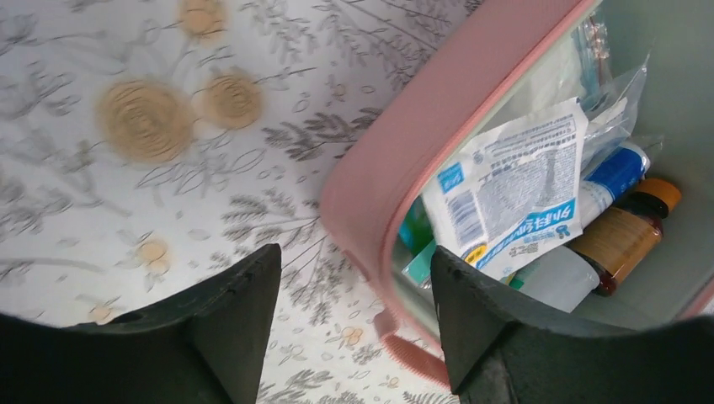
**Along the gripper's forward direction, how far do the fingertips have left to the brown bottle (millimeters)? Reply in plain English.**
77mm more.

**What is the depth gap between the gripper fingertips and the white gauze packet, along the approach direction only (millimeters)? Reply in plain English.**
About 47mm, forward only.

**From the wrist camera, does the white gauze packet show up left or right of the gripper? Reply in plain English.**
Pretty sure it's right.

